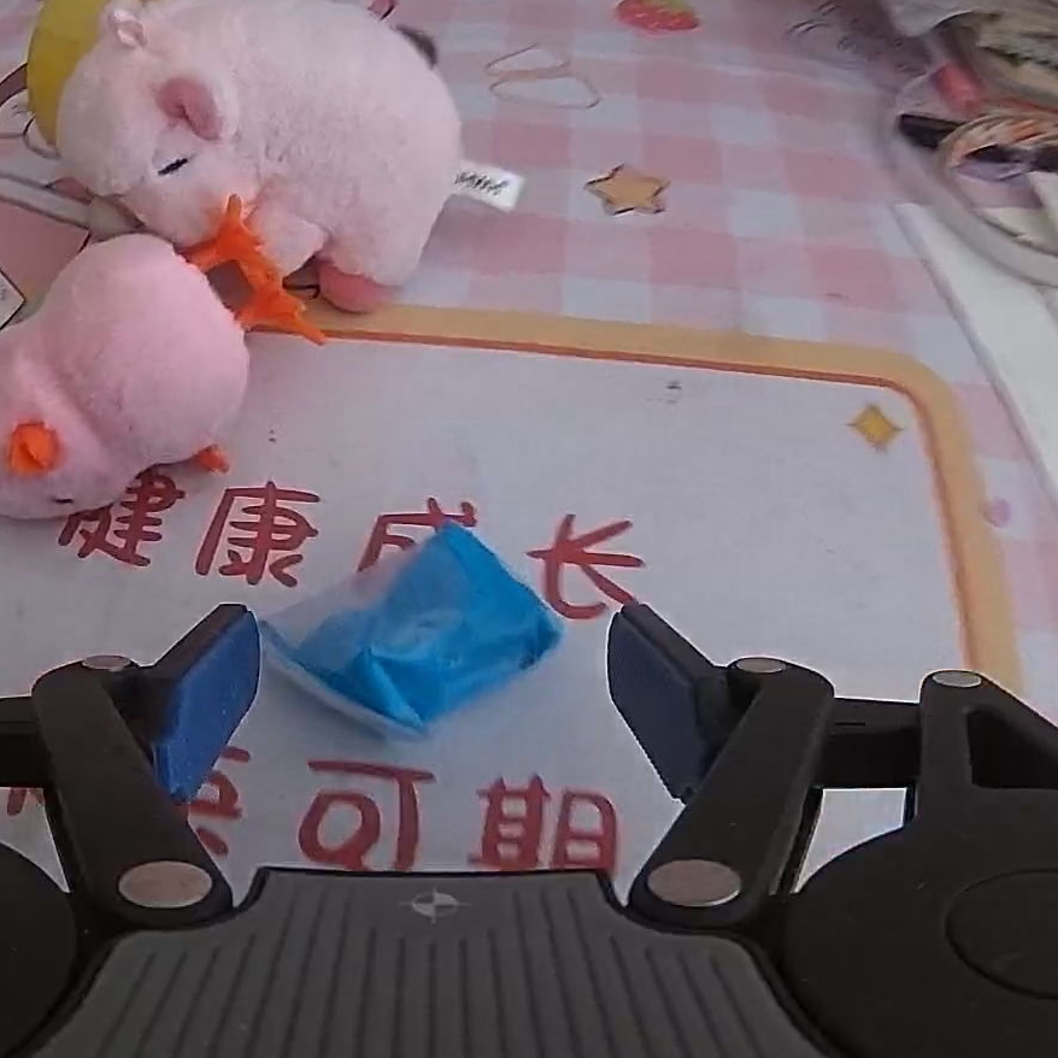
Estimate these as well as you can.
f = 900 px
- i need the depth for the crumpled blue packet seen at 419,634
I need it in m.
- 0.161 m
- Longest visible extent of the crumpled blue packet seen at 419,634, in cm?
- 4.6 cm
